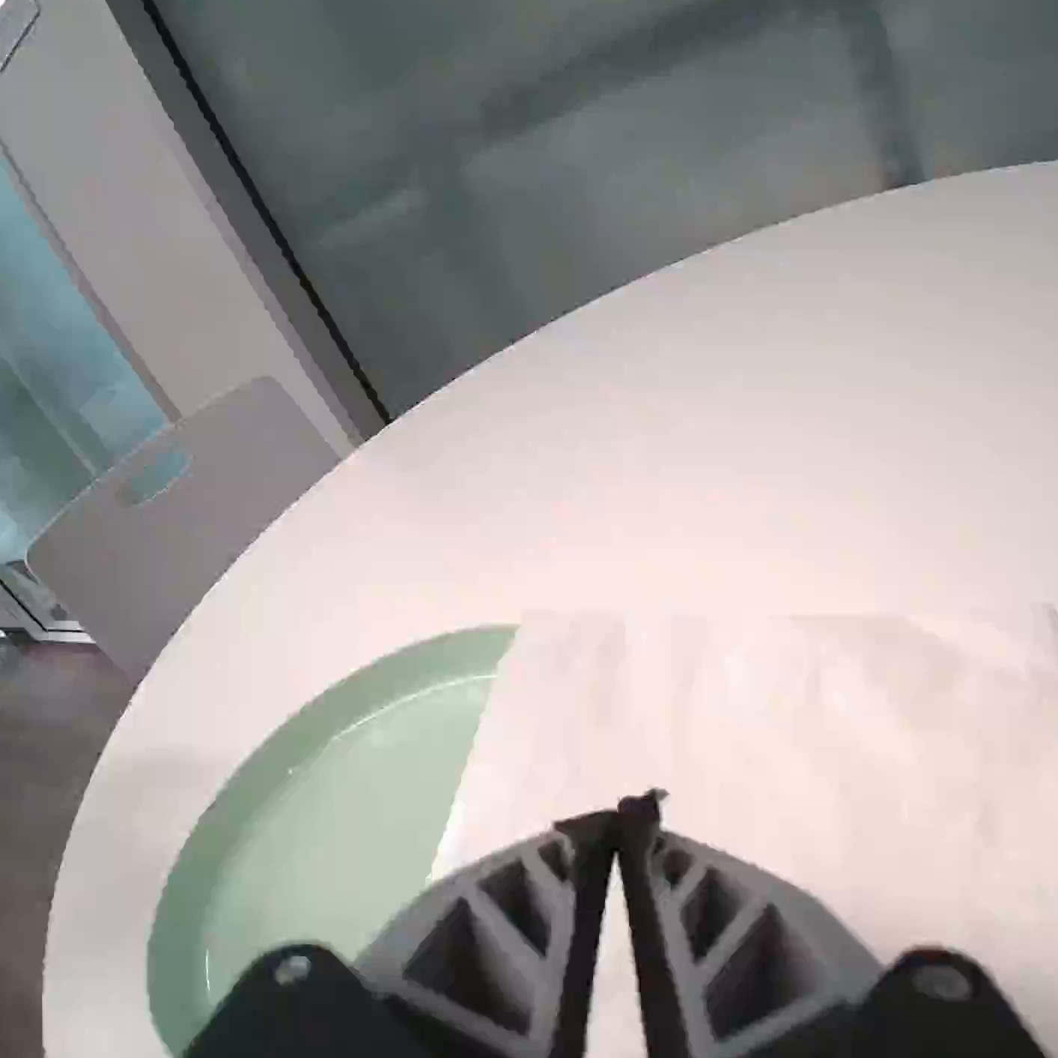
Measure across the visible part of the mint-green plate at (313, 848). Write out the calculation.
Real span ≈ 18.1 cm
Edge pixels: (151, 1010), (505, 650)
Apparent span = √((505 − 151)² + (1010 − 650)²) = 505 px
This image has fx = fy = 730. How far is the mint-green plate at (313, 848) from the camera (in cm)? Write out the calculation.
Depth = focal length × real span ÷ apparent span = 730 × 18.1 ÷ 505 = 26.2 cm
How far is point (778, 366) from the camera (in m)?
0.462
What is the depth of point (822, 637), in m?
0.260
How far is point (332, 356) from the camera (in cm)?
127.5
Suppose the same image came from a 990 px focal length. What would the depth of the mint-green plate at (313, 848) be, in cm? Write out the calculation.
Depth = focal length × real span ÷ apparent span = 990 × 18.1 ÷ 505 = 35.5 cm
